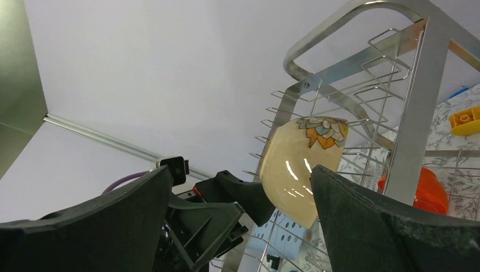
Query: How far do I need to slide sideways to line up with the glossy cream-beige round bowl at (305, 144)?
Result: Right: 5.1 cm
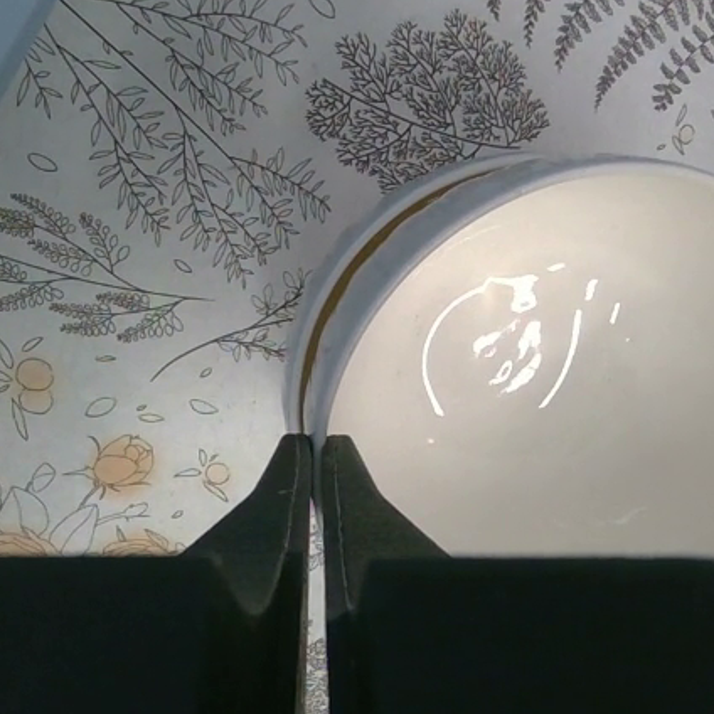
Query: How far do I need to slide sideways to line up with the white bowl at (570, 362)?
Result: Right: 6.3 cm
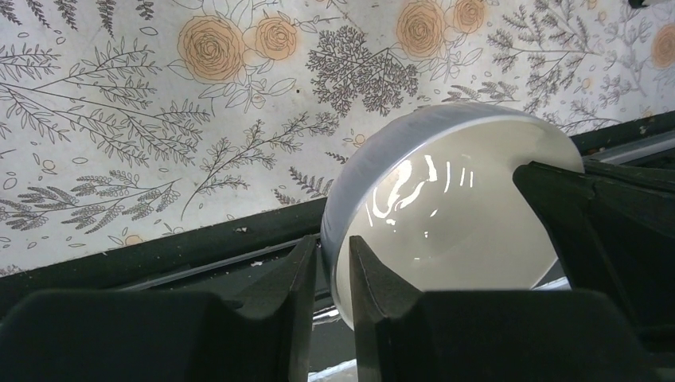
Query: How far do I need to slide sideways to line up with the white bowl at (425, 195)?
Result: Right: 4.9 cm
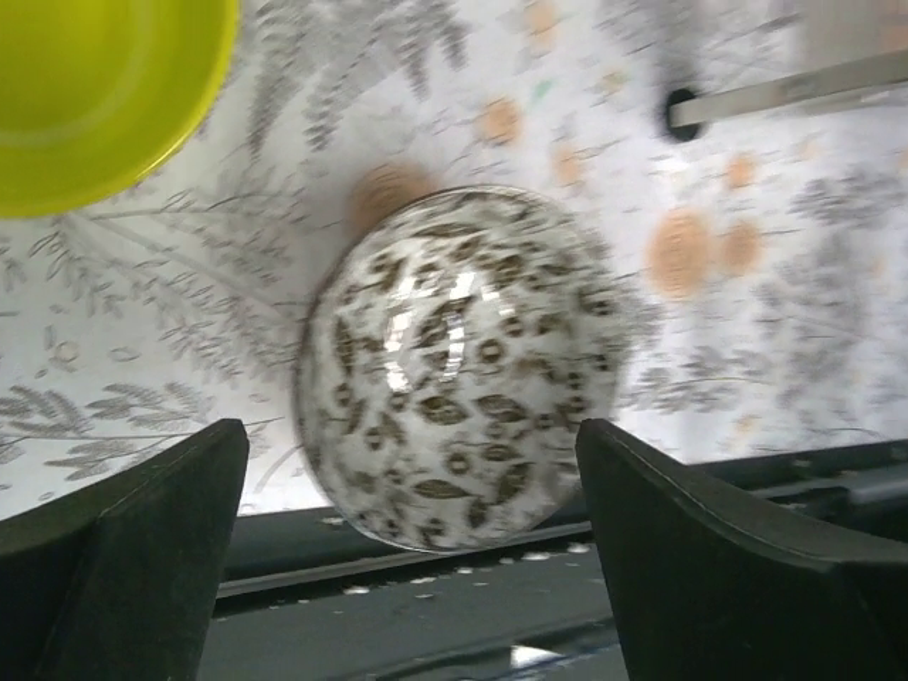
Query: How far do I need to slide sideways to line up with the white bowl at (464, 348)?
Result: Right: 1.7 cm
